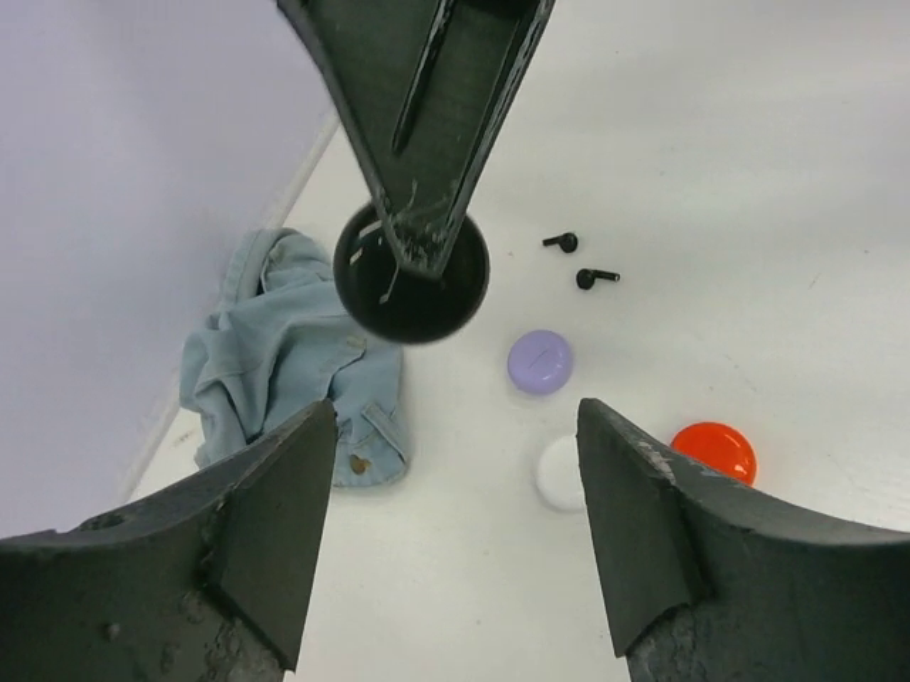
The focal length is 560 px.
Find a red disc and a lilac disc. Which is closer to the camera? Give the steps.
Red disc: pixel (718, 446), depth ~ 32.1 cm
Lilac disc: pixel (542, 354), depth ~ 40.4 cm
Depths: 32.1 < 40.4
Closer: red disc
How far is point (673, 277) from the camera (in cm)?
40.2
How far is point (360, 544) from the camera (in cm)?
42.7
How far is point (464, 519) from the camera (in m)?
0.395
